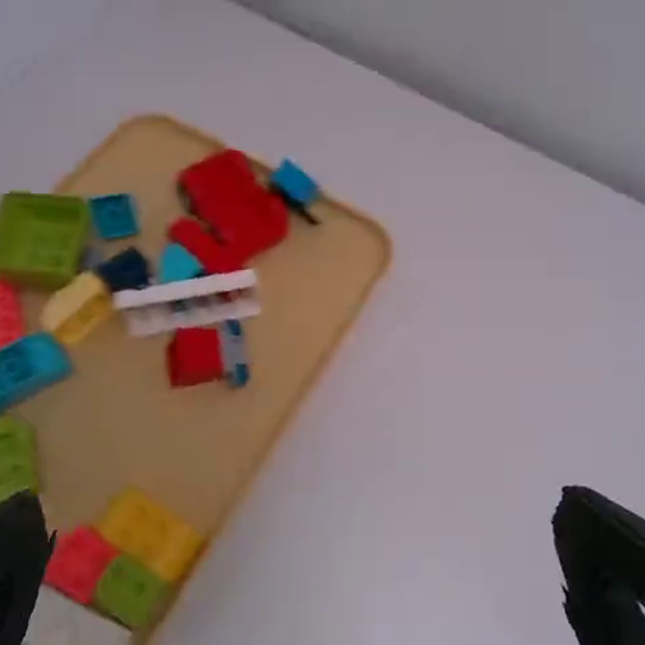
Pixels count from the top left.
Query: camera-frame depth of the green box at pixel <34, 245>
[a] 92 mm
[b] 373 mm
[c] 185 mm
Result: b
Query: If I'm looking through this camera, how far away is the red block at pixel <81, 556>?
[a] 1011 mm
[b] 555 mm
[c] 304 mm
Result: c
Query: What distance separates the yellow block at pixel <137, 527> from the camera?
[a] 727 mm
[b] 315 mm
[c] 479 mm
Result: b
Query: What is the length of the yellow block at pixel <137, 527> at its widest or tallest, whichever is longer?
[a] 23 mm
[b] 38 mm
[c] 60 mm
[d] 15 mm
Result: c
